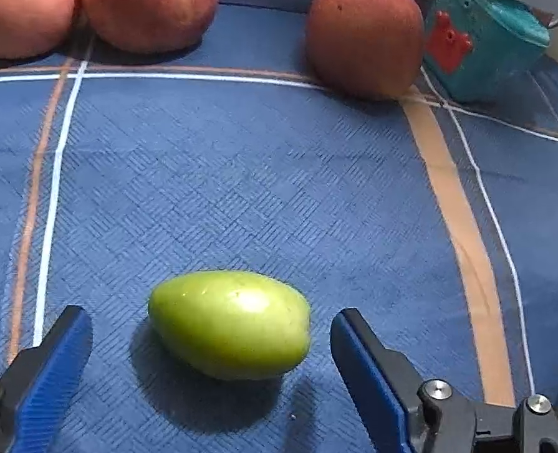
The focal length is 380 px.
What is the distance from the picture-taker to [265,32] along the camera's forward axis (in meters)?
0.23

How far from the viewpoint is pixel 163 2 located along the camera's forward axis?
0.16 meters

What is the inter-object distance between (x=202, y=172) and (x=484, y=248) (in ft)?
0.51

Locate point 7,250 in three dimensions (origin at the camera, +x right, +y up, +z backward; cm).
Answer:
(-10.6, -1.1, -12.3)

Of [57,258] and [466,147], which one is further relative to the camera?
[466,147]

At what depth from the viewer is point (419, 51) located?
0.19m

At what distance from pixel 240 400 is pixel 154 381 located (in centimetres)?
3.1

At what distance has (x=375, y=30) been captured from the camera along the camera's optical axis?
0.17 m

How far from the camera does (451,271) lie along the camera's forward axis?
0.18 metres

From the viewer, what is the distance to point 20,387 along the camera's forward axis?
63 millimetres

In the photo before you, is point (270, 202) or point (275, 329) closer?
point (275, 329)

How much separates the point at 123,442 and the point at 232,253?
83 millimetres

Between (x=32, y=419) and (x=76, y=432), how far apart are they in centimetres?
5.5

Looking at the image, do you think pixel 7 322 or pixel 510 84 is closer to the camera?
pixel 7 322

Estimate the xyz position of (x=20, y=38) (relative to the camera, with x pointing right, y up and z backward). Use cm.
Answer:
(-13.1, 9.9, -14.8)

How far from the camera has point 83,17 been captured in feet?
0.61

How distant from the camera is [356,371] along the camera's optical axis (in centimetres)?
9.8

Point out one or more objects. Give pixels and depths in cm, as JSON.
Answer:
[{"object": "green fruit", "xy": [231, 325], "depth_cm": 10.8}, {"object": "teal box", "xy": [485, 44], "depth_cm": 21.2}]
